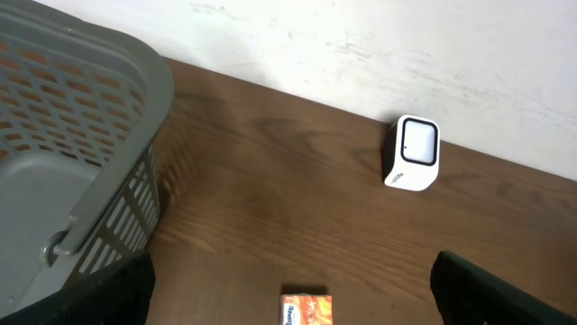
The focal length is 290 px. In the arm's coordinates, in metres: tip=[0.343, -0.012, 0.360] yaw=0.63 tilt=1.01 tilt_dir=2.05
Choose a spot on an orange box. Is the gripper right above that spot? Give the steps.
Orange box: at (307, 310)
Spot straight below the gripper: (227, 319)
Error right in the picture ≈ 0.108 m
Error up in the picture ≈ 0.012 m
Picture right, in the arm's axes = (cos(yaw), sin(yaw)) = (cos(0.63), sin(0.63)) = (0.808, 0.589)
Picture up, in the arm's axes = (-sin(yaw), cos(yaw)) = (-0.589, 0.808)
Move = error right × picture right + error up × picture up = 0.108 × (0.808, 0.589) + 0.012 × (-0.589, 0.808) = (0.080, 0.073) m
New position = tip + move = (0.343, -0.012) + (0.080, 0.073) = (0.423, 0.061) m
Distance to move = √(0.080² + 0.073²) = 0.108 m
Lined up (within 0.02 m)? 0.108 ≥ 0.02, so no
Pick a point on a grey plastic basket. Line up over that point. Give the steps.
Grey plastic basket: at (101, 184)
Spot straight below the gripper: (227, 319)
Error right in the picture ≈ -0.113 m
Error up in the picture ≈ 0.075 m
Picture right, in the arm's axes = (cos(yaw), sin(yaw)) = (cos(0.63), sin(0.63)) = (0.808, 0.589)
Picture up, in the arm's axes = (-sin(yaw), cos(yaw)) = (-0.589, 0.808)
Move = error right × picture right + error up × picture up = -0.113 × (0.808, 0.589) + 0.075 × (-0.589, 0.808) = (-0.135, -0.006) m
New position = tip + move = (0.343, -0.012) + (-0.135, -0.006) = (0.208, -0.018) m
Distance to move = √((-0.135)² + (-0.006)²) = 0.135 m
Lined up already (within 0.02 m)? 0.135 ≥ 0.02, so no
